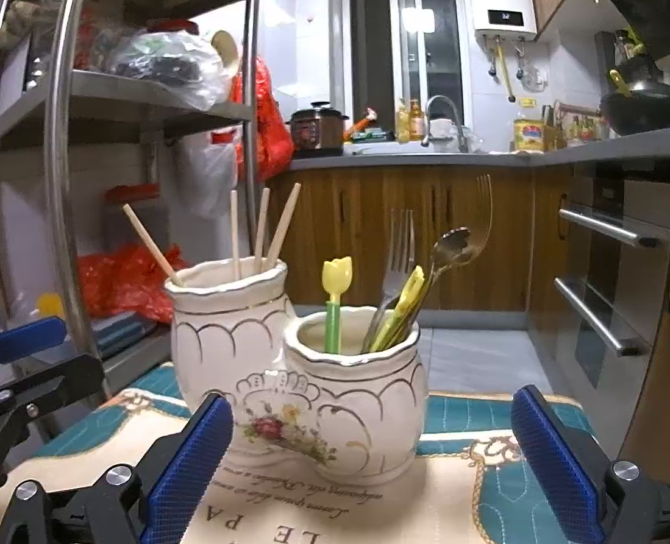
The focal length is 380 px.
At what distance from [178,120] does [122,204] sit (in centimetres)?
23.9

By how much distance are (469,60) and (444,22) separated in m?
0.375

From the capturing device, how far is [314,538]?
6.84 inches

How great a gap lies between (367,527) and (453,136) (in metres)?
2.003

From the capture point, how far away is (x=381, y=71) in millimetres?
2095

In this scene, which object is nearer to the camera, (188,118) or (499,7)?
(188,118)

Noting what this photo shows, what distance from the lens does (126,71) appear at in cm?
49.8

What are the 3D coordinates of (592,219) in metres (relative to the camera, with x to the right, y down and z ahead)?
(0.579, -0.130, 0.702)

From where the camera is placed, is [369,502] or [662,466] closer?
[369,502]

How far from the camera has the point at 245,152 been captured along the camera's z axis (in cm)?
88.0

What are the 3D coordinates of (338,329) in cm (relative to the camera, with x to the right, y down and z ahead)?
(0.2, 3.8, 24.6)

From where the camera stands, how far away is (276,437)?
8.70 inches

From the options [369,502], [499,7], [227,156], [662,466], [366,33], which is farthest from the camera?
[366,33]

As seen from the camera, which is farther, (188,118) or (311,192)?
(311,192)

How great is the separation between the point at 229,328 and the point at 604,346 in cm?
82.4

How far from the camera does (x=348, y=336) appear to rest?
0.255 meters

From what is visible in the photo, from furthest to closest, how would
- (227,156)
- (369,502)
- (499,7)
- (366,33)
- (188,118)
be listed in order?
1. (366,33)
2. (499,7)
3. (227,156)
4. (188,118)
5. (369,502)

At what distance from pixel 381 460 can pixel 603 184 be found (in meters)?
0.833

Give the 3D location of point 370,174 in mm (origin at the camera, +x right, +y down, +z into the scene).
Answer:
(150, -423, 1584)

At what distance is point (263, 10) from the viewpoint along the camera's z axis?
1.581m

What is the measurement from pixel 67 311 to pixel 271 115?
4.144 feet

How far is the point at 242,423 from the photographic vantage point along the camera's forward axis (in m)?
0.218

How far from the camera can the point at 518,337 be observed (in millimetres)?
1489
